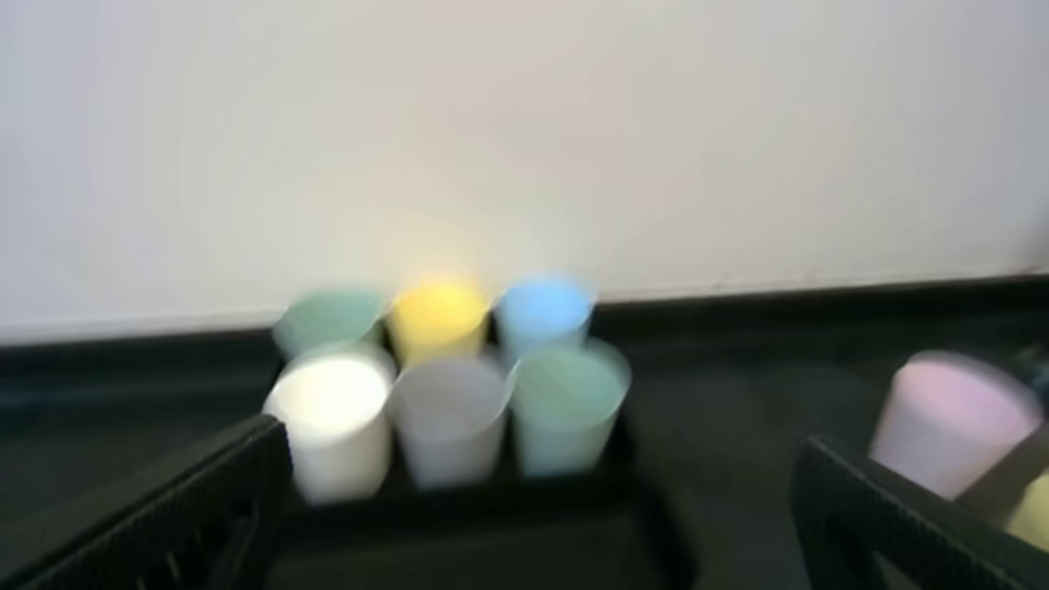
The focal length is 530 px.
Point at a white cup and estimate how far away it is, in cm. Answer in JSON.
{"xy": [330, 394], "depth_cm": 36.5}
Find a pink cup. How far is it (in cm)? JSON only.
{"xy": [962, 412], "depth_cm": 37.4}
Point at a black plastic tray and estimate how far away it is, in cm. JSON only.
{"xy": [574, 531], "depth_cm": 36.7}
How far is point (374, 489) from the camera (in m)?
0.362
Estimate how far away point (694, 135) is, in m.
0.433
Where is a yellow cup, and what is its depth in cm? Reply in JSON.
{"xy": [438, 312], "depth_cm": 45.3}
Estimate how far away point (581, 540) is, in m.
0.362
